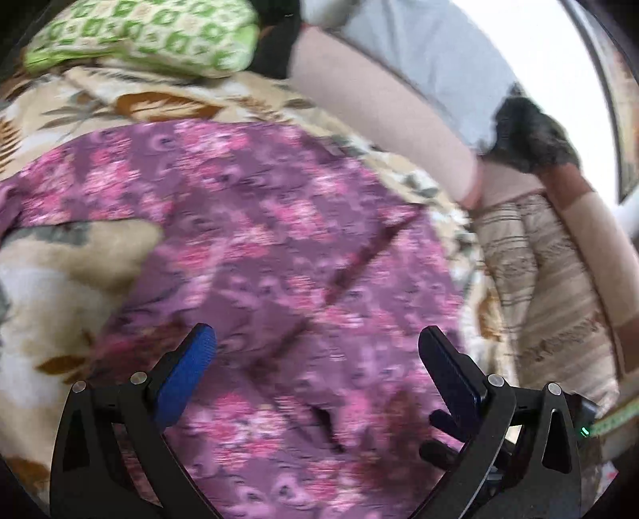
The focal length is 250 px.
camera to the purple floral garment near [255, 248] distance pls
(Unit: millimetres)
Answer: In camera coordinates, the purple floral garment near [255, 248] has a depth of 223 mm.
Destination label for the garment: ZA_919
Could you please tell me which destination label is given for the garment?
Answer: ZA_919
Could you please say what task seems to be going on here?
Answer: The robot seems to be handling or folding a garment laid out on a patterned cover.
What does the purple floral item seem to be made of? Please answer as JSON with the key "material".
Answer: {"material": "fabric"}
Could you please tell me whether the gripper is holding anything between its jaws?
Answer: No, it's empty
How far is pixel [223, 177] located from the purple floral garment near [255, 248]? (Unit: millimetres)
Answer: The purple floral garment near [255, 248] lies at a distance from pixel [223, 177] of about 73 mm.
